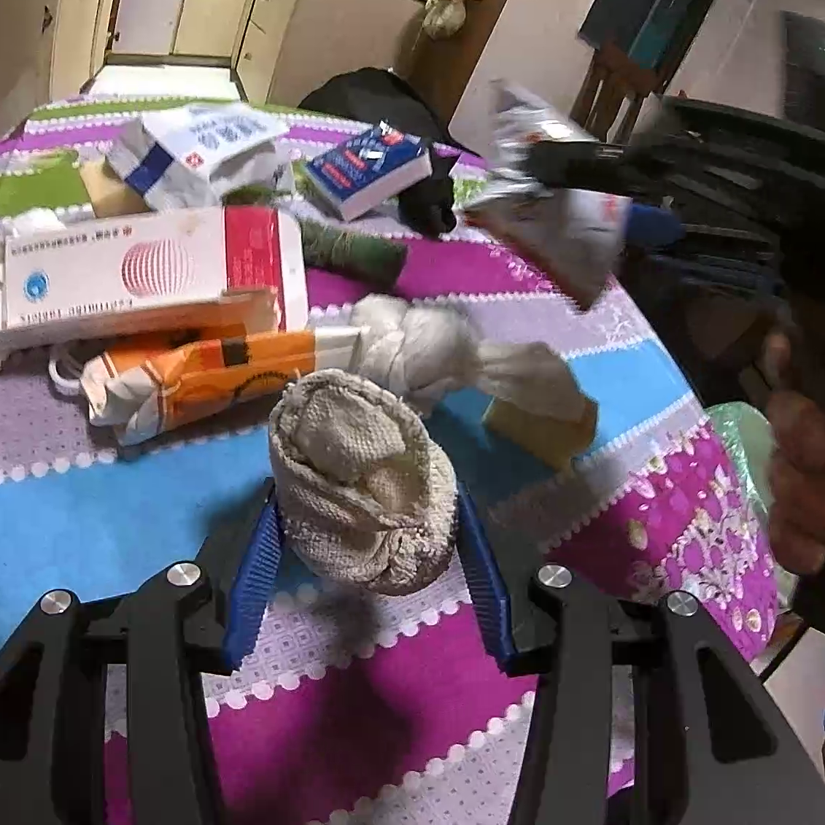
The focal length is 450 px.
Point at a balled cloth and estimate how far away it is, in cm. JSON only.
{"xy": [364, 482], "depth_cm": 10.3}
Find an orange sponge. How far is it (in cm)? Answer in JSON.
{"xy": [548, 431], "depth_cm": 19.2}
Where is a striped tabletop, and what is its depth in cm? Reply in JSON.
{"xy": [6, 502], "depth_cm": 11.0}
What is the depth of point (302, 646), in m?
0.12
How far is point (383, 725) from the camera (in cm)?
10.9
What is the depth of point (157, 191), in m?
0.18
